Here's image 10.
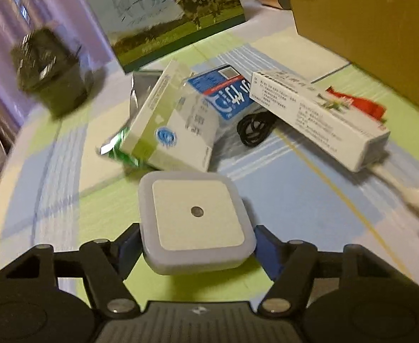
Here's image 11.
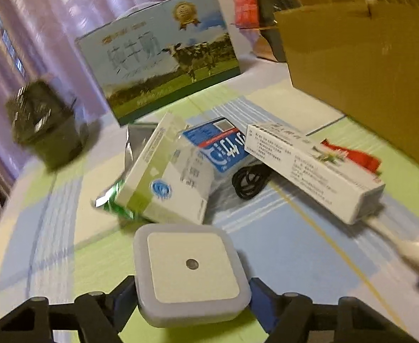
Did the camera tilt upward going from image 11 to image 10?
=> No.
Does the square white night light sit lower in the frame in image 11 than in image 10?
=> Yes.
